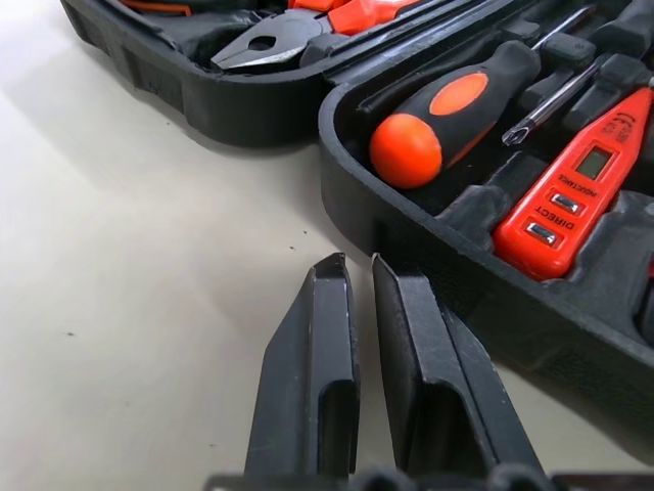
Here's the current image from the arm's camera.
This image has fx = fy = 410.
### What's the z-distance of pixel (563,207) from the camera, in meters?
~0.105m

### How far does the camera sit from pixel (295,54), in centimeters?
~13.1cm

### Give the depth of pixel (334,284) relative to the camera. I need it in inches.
~3.0in

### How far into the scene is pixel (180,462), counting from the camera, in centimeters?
~8.2cm

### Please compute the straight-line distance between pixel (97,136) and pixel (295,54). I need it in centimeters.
~7.2cm

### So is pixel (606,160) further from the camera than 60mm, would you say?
yes

